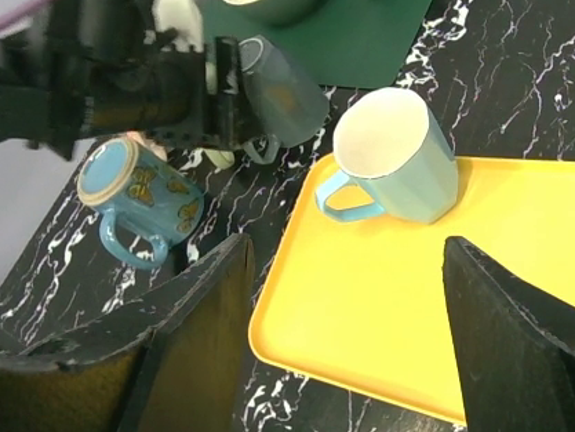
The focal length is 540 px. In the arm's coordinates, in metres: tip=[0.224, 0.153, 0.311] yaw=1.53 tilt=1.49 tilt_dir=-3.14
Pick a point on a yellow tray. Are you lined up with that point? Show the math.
Yellow tray: pixel (349, 316)
Going straight down, the gripper lands at: (547, 428)
Gap right in the picture ≈ -0.149 m
Gap up in the picture ≈ 0.103 m
Picture right, in the arm's axes = (cos(yaw), sin(yaw)) = (cos(1.53), sin(1.53)) = (0.041, 0.999)
Picture up, in the arm's axes = (-sin(yaw), cos(yaw)) = (-0.999, 0.041)
Move = gap right * picture right + gap up * picture up = -0.149 * (0.041, 0.999) + 0.103 * (-0.999, 0.041) = (-0.109, -0.145) m
New position = tip + move = (0.224, 0.153) + (-0.109, -0.145) = (0.115, 0.008) m
Distance to move = sqrt((-0.109)^2 + (-0.145)^2) = 0.181 m
Lined up (within 0.02 m)? 0.181 >= 0.02, so no
